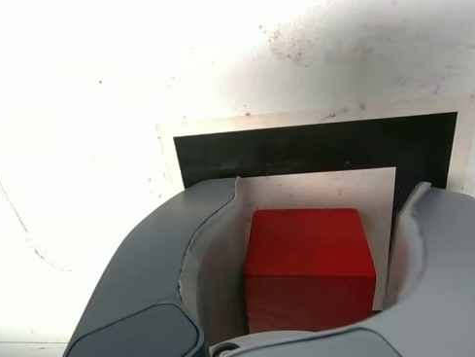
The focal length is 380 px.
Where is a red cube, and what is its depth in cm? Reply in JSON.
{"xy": [311, 279], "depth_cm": 11.7}
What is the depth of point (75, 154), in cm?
14.8
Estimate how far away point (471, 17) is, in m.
0.110
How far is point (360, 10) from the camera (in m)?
0.112
